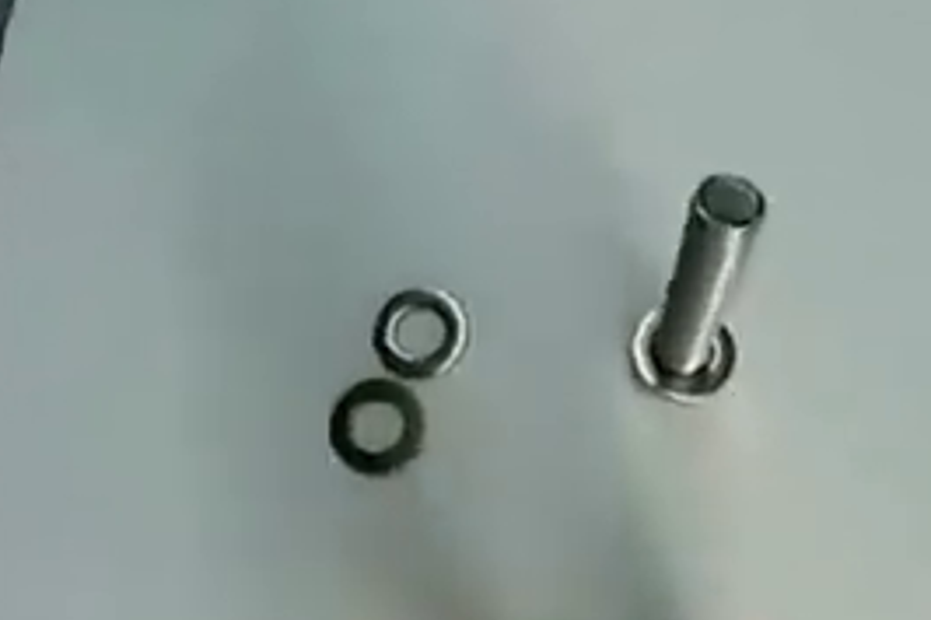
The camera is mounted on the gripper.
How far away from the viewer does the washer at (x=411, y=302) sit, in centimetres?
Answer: 15.2 cm
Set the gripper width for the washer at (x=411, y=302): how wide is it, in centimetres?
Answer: 2.0 cm
